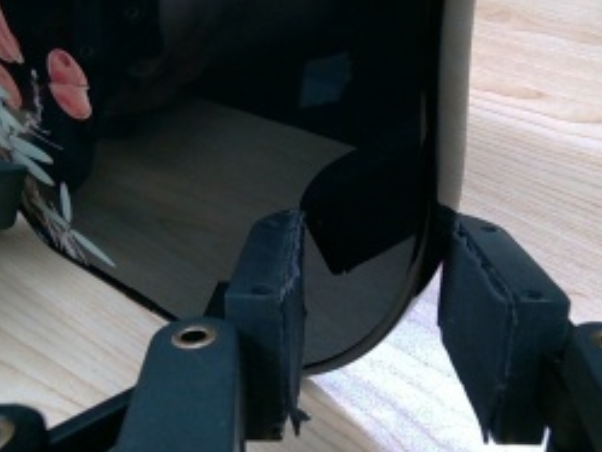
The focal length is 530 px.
- If I'm looking through this camera, how far away is the tray near (218, 192)?
(A) 11.0 centimetres (B) 5.0 centimetres (C) 1.0 centimetres (D) 2.3 centimetres
- (A) 11.0 centimetres
- I'm wondering how far the spot at pixel (586, 177) is from the tray near (218, 192).
(A) 3.6 centimetres (B) 7.3 centimetres (C) 15.1 centimetres (D) 30.9 centimetres
- (C) 15.1 centimetres
- whats closer to the camera the spot at pixel (446, 383) or the spot at pixel (537, 93)
(A) the spot at pixel (446, 383) (B) the spot at pixel (537, 93)
- (A) the spot at pixel (446, 383)
- Let me know the depth of the spot at pixel (583, 296).
(A) 29.8 centimetres (B) 16.0 centimetres
- (B) 16.0 centimetres
- Please compute the straight-line distance between the spot at pixel (346, 167) and the spot at pixel (400, 339).
(A) 4.1 centimetres (B) 8.9 centimetres
- (B) 8.9 centimetres
- Please tell me the depth of the spot at pixel (44, 296) as seen from the camera.
(A) 18.8 centimetres (B) 5.0 centimetres (C) 9.7 centimetres
- (A) 18.8 centimetres
- Do you think the spot at pixel (400, 339) or the spot at pixel (586, 177) is closer to the camera?
(A) the spot at pixel (400, 339) (B) the spot at pixel (586, 177)
- (A) the spot at pixel (400, 339)
- What's the depth to the spot at pixel (346, 167)?
(A) 5.8 centimetres (B) 12.7 centimetres (C) 8.6 centimetres
- (C) 8.6 centimetres
